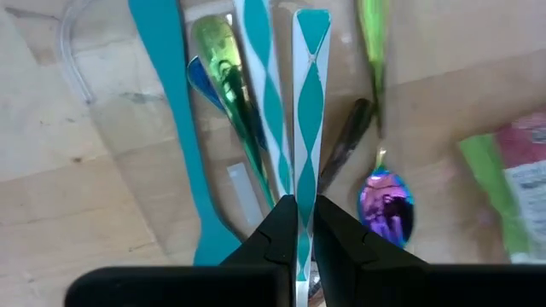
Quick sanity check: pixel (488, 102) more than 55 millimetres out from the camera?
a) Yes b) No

a

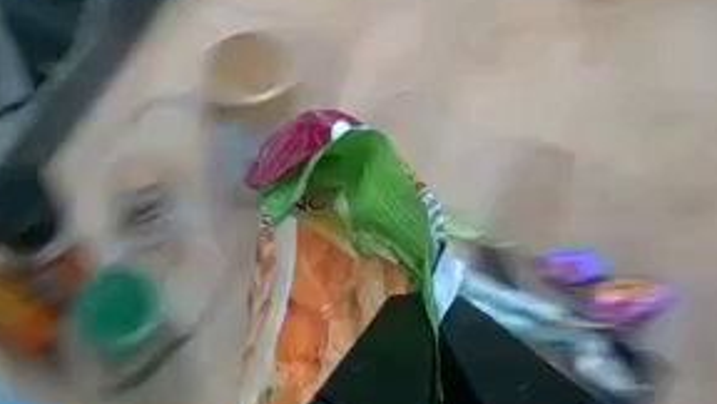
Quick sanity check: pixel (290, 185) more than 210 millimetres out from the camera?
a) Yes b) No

b

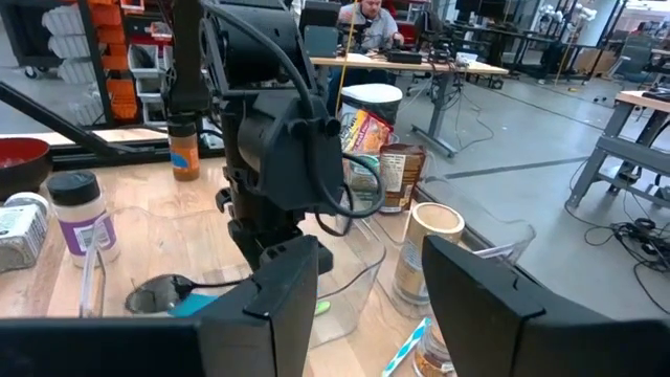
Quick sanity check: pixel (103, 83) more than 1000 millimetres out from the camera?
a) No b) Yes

b

